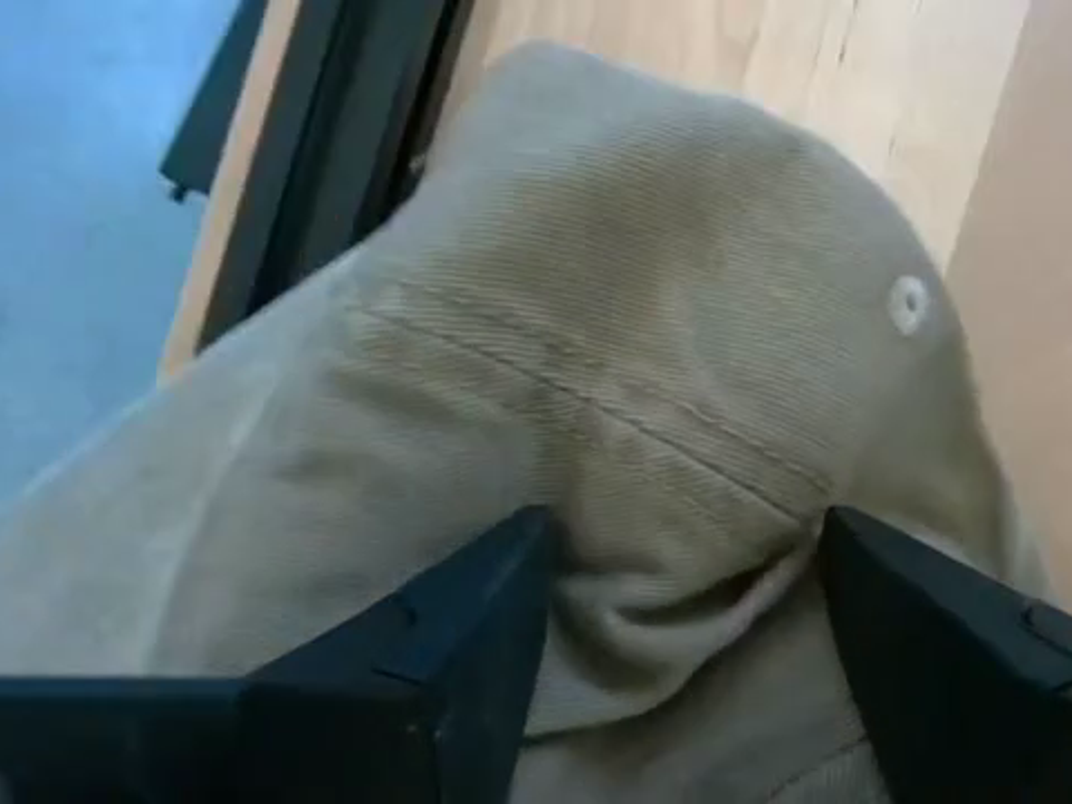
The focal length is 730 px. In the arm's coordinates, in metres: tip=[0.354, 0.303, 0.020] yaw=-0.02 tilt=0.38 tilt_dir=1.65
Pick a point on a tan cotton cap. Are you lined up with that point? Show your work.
Tan cotton cap: pixel (644, 383)
Where the gripper would land: (694, 535)
Gap right in the picture ≈ -0.007 m
Gap up in the picture ≈ 0.023 m
Picture right, in the arm's axes = (cos(yaw), sin(yaw)) = (cos(-0.02), sin(-0.02)) = (1.000, -0.020)
Picture up, in the arm's axes = (-sin(yaw), cos(yaw)) = (0.020, 1.000)
Move = gap right × picture right + gap up × picture up = -0.007 × (1.000, -0.020) + 0.023 × (0.020, 1.000) = (-0.007, 0.023) m
Goal = tip + move = (0.354, 0.303) + (-0.007, 0.023) = (0.347, 0.326) m
Distance to move = √((-0.007)² + 0.023²) = 0.024 m
Lined up (within 0.02 m)? 0.024 ≥ 0.02, so no
